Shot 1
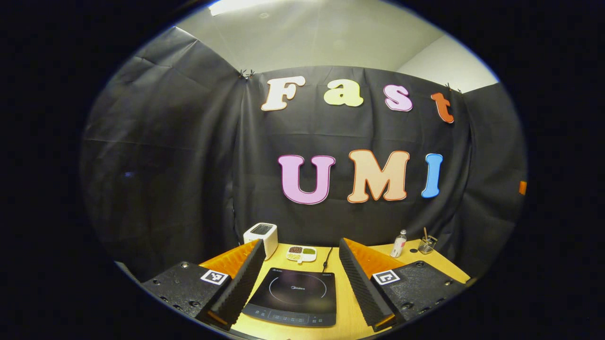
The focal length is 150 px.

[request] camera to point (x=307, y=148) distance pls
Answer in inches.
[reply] It's about 31.7 inches away.
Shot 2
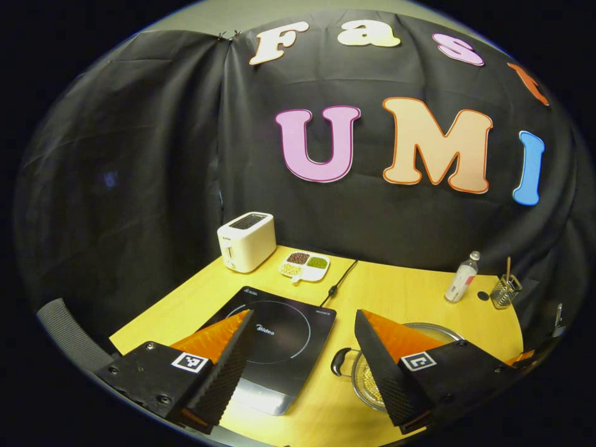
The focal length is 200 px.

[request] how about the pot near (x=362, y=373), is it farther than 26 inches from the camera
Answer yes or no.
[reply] no
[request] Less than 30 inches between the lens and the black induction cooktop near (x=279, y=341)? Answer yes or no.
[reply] yes
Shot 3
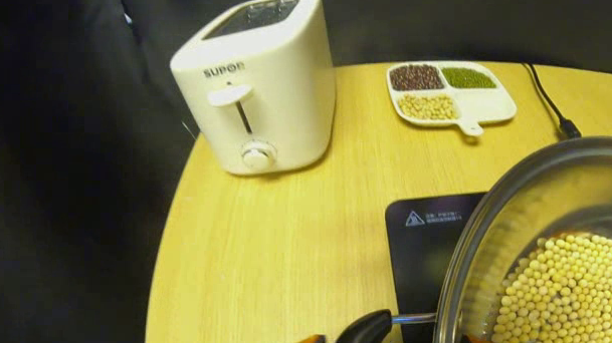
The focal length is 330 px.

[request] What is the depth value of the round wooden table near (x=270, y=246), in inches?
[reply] Approximately 10.4 inches.
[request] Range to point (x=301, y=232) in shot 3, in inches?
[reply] Maybe 10.5 inches.
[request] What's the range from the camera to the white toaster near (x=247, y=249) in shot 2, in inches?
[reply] About 23.6 inches from the camera.
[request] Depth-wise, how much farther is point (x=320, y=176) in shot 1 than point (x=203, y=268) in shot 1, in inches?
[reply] My estimate is 28.4 inches.
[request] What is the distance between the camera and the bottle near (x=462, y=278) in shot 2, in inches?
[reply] It's 15.0 inches away.
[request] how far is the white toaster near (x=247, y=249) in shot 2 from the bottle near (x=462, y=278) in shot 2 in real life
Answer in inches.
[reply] Estimated: 25.5 inches.
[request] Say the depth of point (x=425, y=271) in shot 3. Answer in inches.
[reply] I'd estimate 6.8 inches.
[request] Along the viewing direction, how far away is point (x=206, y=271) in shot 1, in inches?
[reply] Approximately 2.6 inches.
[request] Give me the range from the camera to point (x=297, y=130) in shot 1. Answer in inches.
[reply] 32.2 inches, roughly.
